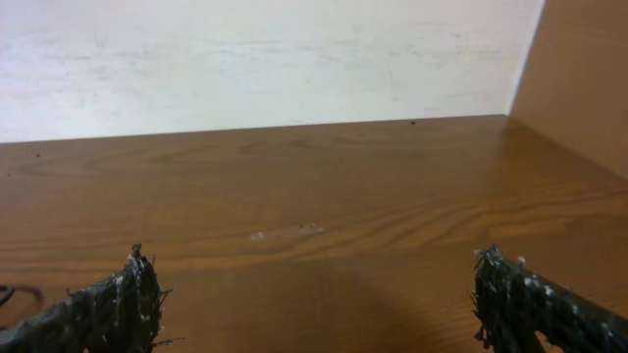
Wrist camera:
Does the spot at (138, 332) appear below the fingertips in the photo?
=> yes
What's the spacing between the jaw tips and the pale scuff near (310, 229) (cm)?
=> 26.4 cm
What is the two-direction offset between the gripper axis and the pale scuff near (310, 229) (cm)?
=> left: 0.2 cm, down: 13.3 cm
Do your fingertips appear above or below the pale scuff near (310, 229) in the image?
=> below
